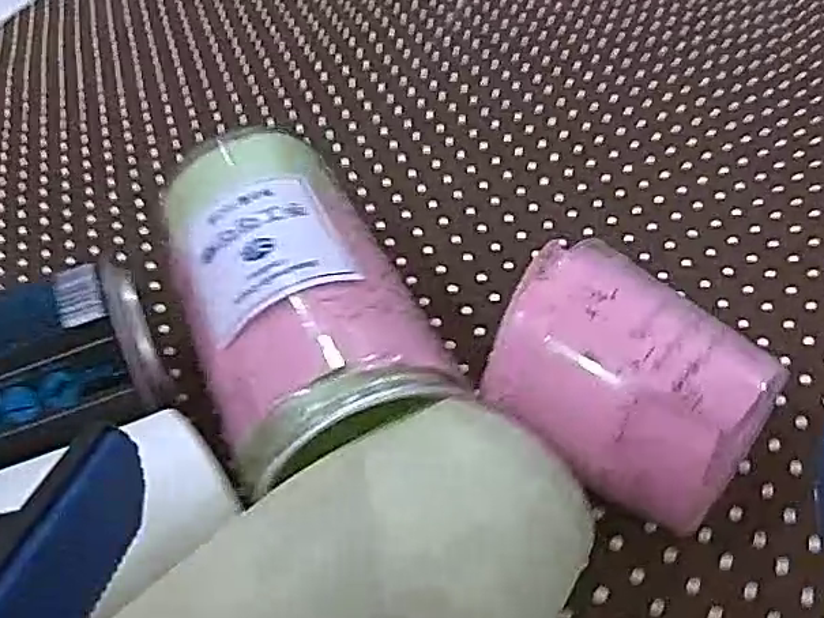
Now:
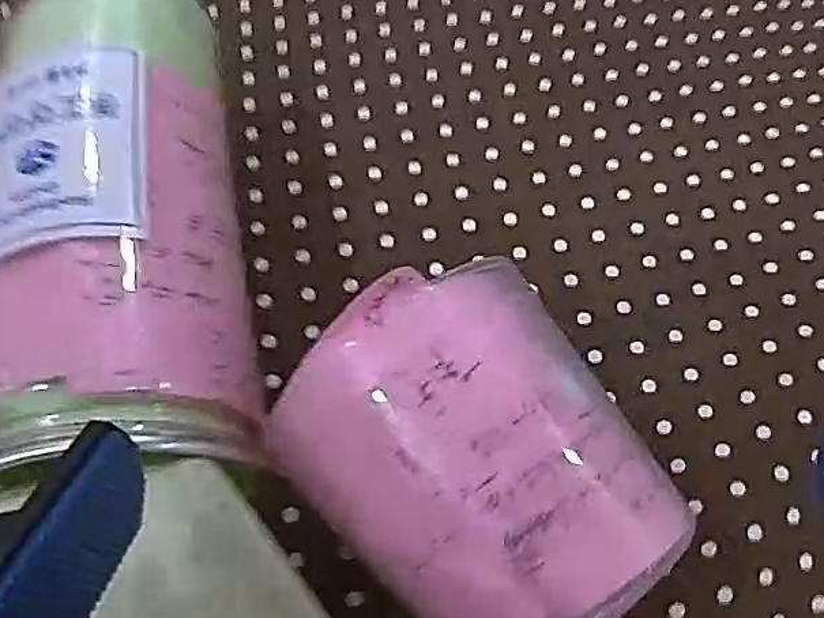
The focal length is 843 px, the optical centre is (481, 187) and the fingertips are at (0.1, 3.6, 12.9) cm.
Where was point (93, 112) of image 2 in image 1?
[288, 214]
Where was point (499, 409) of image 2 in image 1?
[640, 310]
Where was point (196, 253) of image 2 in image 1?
[393, 288]
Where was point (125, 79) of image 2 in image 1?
[300, 193]
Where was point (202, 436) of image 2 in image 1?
[445, 385]
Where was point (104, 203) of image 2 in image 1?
[325, 263]
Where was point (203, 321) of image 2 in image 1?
[416, 324]
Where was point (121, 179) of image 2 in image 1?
[329, 248]
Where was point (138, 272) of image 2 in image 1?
[364, 299]
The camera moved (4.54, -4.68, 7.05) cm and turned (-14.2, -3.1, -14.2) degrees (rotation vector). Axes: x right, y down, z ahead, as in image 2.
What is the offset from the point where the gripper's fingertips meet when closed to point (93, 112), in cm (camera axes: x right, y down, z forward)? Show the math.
In image 1: (288, 214)
Lens distortion: too large to triangulate
Depth: about 16.3 cm
Right of the camera: about -8.1 cm
Down from the camera: about -1.6 cm
Offset = (right, down, depth) - fingertips = (-8.1, -1.6, 16.3) - (0.1, 3.6, 12.9) = (-8.2, -5.2, 3.4) cm
Between the fingers? no
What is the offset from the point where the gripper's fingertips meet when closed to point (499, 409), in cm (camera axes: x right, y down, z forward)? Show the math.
In image 1: (640, 310)
Lens distortion: small
Without the rotation = (640, 310) rotated by (14.2, 3.1, 14.2) degrees = (676, 143)
Parallax in y = 143 - 409 = -266 px
Pixels from centre = 143 - 187 = -44 px
Depth = (focal length * move down - pixels from centre * move ahead) / parallax = (843 * (-4.68) - (-44) * 7.05) / (-266) = (-3945.24 - (-310.2)) / (-266) = -3635.04 / (-266) = 13.7 cm
Right of the camera = (x - centre x) * depth / focal length = (499 - 481) * 13.7 / 843 = 0.3 cm
Down from the camera = (y - centre y) * depth / focal length = (409 - 187) * 13.7 / 843 = 3.6 cm
Offset = (right, down, depth) - fingertips = (0.3, 3.6, 13.7) - (0.1, 3.6, 12.9) = (0.2, 0.0, 0.8) cm
Between the fingers? maybe
